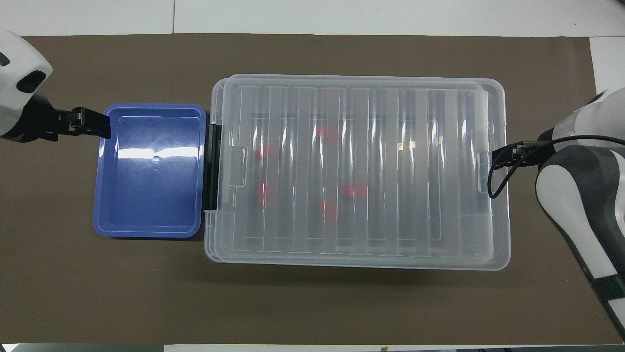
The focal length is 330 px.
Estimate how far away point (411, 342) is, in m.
0.812
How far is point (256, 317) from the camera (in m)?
0.816
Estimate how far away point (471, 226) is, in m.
0.663
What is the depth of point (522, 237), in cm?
84.2
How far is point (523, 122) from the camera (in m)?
0.878
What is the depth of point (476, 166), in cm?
68.0
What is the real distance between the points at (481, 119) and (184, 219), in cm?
72.4
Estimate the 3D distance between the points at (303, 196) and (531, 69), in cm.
70.9
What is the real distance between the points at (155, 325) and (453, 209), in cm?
73.7
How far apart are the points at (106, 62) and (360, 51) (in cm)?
67.8
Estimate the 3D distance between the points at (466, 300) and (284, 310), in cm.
44.4
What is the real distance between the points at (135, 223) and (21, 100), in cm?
50.4
